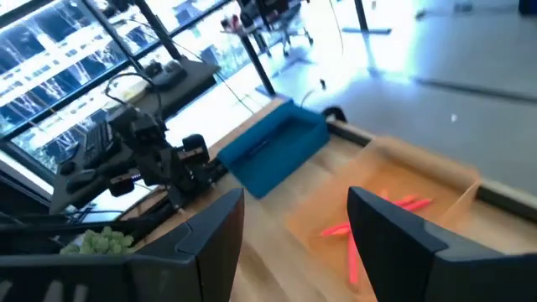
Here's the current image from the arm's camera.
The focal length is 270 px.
I can touch the slim salmon-pink stick @ x=420, y=204 with my fingertips by moving 236 mm to the right, 188 mm down and 303 mm forward.
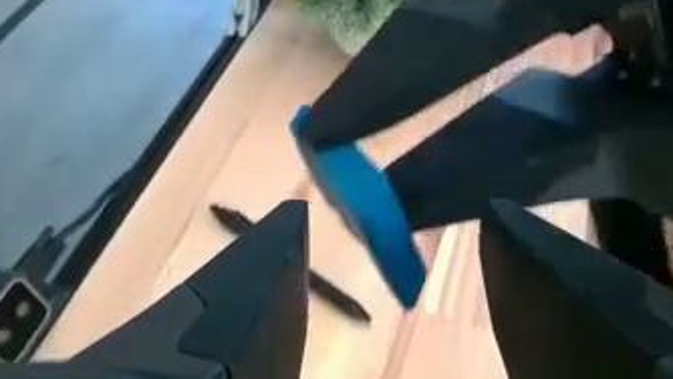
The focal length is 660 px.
I can touch the blue eraser @ x=353, y=184 with my fingertips by moving 9 mm to the left, 4 mm up and 8 mm forward.
